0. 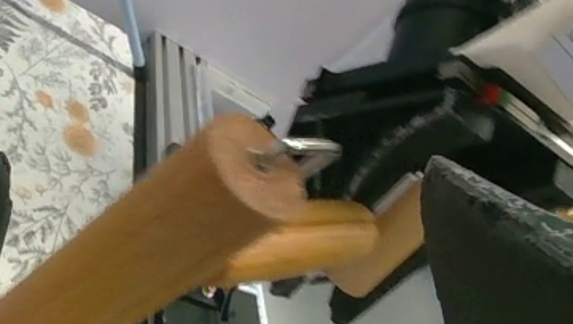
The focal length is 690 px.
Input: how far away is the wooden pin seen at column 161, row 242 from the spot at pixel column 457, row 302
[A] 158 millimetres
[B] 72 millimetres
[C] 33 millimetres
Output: B
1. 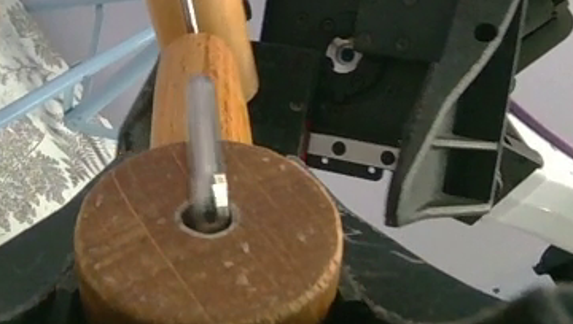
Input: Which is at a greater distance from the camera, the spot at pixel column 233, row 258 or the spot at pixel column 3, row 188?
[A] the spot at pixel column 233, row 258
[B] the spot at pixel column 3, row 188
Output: B
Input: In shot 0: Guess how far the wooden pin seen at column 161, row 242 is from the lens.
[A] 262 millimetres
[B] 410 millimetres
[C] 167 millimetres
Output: C
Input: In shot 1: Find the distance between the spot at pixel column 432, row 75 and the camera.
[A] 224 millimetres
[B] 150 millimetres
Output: A
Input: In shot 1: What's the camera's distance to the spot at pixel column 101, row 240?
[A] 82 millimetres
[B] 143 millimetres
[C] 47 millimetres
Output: A
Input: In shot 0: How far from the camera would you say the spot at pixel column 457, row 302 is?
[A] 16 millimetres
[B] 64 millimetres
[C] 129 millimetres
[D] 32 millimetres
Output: C
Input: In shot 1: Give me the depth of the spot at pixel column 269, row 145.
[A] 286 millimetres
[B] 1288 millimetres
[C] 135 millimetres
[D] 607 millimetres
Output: A
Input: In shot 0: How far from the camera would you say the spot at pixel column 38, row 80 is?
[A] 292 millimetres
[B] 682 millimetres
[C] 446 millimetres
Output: B
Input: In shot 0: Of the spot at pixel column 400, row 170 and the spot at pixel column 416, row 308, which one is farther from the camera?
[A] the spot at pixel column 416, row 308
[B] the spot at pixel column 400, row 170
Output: A
